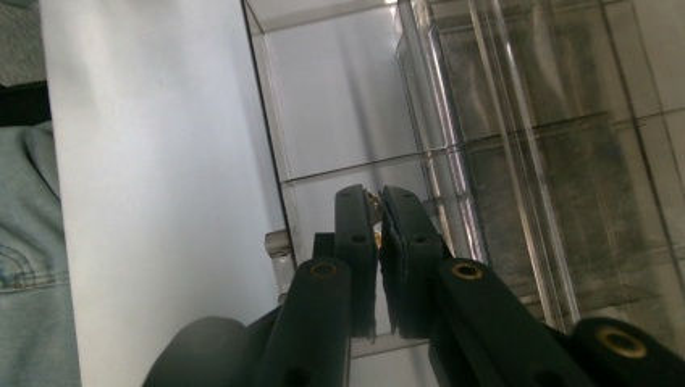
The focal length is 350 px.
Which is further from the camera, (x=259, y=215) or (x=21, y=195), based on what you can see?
(x=21, y=195)

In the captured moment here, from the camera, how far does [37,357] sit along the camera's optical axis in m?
0.277

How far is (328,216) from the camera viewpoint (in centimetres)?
21.9

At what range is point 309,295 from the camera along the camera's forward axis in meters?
0.064

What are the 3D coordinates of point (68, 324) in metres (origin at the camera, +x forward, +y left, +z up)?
(0.287, 0.225, -0.109)

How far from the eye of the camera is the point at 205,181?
220mm

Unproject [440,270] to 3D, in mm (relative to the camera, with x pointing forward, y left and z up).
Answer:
(72, -20, -16)

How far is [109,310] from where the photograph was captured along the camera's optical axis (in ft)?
0.702

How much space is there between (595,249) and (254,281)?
0.692 feet

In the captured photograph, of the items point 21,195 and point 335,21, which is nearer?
point 335,21

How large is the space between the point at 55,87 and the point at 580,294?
35.5 centimetres

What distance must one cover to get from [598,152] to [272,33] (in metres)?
0.221

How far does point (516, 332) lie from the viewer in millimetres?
55

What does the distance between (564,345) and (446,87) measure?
193mm

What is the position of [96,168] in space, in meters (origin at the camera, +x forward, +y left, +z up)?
(0.220, 0.155, 0.016)

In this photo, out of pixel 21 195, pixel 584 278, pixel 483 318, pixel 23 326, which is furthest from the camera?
pixel 21 195

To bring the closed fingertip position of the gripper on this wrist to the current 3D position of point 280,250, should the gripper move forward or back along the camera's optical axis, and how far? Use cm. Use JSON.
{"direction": "forward", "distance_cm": 2.5}

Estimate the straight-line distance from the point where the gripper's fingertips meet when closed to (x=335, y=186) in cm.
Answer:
11.0

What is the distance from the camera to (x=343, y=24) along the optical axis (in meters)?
0.228

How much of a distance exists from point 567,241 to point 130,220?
0.893ft

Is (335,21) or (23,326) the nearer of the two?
(335,21)

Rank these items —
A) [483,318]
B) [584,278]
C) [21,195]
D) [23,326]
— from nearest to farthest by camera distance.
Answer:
[483,318] < [584,278] < [23,326] < [21,195]

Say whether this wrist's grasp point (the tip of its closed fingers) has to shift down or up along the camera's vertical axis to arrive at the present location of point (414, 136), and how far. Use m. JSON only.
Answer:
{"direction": "up", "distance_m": 0.043}

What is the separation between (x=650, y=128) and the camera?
0.219 metres

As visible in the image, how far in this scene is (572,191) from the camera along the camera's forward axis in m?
0.217

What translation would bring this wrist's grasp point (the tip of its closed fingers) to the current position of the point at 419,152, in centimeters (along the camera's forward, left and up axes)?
(11.0, -4.0, 3.2)

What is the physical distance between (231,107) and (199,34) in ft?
0.174
